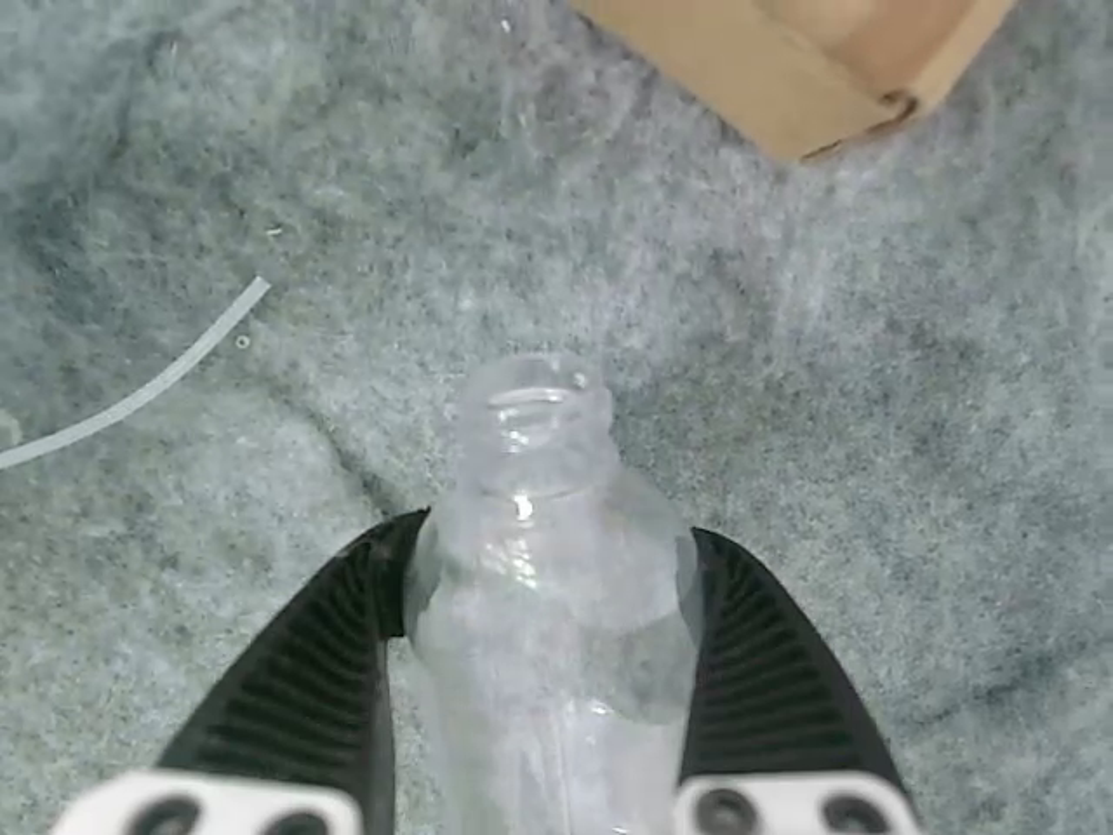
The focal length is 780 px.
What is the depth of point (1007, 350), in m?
0.17
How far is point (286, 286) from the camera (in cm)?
16.4
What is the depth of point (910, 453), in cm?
17.8
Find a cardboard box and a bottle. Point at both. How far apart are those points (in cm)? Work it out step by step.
Cardboard box: at (809, 77), depth: about 11.8 cm
Bottle: at (553, 595), depth: about 11.6 cm
Difference across the image: about 8.6 cm
Depth difference = 11.8 - 11.6 = 0.2 cm
Total distance = sqrt(difference across the image^2 + depth difference^2) = sqrt(8.6^2 + 0.2^2) = 8.6 cm
